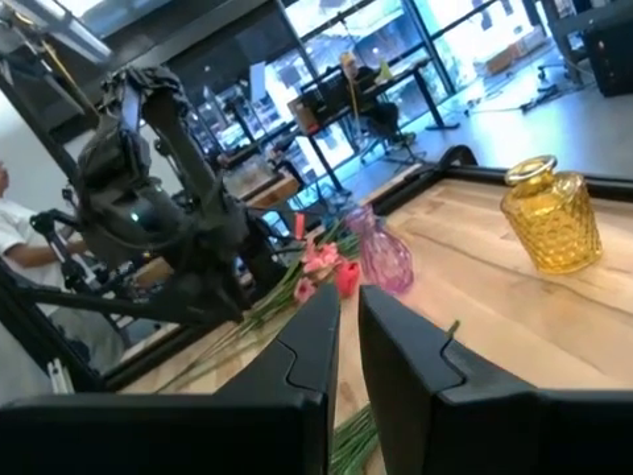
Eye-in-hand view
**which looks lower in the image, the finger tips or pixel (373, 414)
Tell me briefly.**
Pixel (373, 414) is lower in the image.

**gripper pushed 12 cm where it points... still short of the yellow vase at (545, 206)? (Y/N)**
Y.

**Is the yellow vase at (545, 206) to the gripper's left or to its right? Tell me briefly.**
Right, that's it.

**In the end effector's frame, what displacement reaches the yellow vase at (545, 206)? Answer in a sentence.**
Move 18.7 cm to the right, 5.2 cm down and 25.7 cm forward.

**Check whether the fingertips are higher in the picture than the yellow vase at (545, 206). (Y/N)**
N.

